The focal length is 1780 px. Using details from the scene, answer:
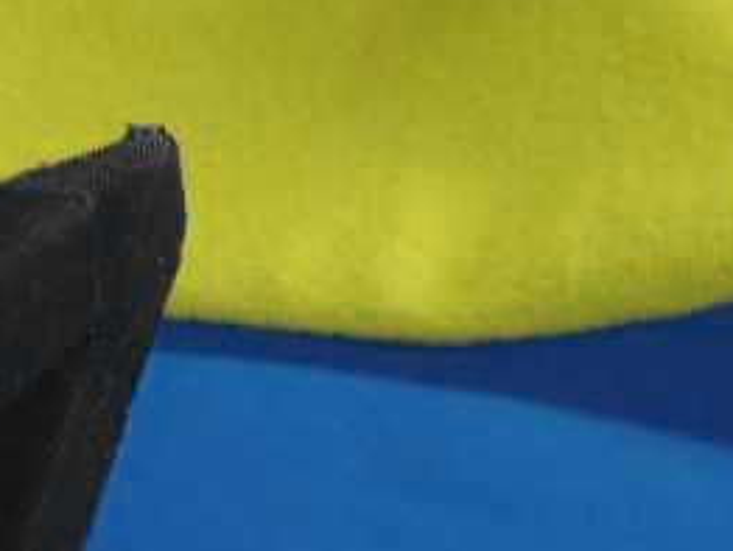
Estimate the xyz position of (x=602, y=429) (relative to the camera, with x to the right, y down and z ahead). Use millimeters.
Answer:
(43, 28, 325)

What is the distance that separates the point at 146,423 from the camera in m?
0.329

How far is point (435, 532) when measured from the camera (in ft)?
1.035

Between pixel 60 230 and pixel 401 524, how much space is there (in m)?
0.193

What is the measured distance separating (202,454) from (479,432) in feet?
0.163

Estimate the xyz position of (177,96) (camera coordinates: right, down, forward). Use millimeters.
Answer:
(-39, -37, 366)

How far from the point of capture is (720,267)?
1.044 ft

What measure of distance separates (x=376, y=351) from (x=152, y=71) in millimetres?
81

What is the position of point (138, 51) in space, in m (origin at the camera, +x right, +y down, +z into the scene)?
(-0.048, -0.047, 0.373)

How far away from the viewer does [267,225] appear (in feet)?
1.131

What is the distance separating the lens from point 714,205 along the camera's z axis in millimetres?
323

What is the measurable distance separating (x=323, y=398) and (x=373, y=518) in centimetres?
2.5

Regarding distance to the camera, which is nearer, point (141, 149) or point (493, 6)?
point (141, 149)

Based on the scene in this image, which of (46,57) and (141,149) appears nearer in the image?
(141,149)

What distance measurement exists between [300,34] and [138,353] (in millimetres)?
225

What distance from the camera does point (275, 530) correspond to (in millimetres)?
317

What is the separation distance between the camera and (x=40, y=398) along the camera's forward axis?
5.61 inches

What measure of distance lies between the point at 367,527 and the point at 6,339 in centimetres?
20.0

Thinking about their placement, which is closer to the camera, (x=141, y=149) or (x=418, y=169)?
(x=141, y=149)

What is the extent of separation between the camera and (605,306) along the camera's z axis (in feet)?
1.078

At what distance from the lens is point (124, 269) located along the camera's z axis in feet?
0.482
